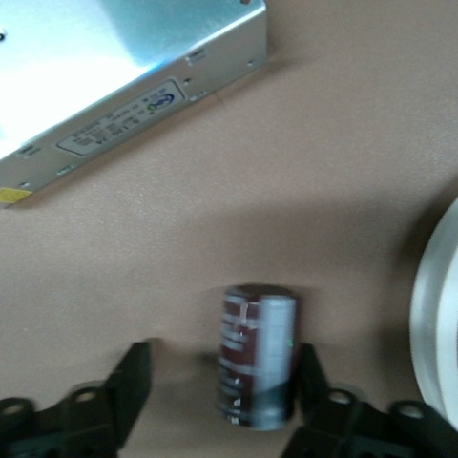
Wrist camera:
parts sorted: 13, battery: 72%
Query: Quick one: is the electrolytic capacitor seen at x=256, y=359 under 1 cm wide?
Result: nope
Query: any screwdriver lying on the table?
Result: No, none visible.
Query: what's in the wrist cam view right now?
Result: A slightly blurry view of a tan surface with a metal box, a cylindrical component near two black gripper fingers, and part of a round white object at the right edge.
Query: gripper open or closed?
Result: Open.
Query: Along its longest axis, how long is the electrolytic capacitor seen at x=256, y=359?
Result: 5.2 cm
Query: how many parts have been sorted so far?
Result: 13 parts have been sorted.
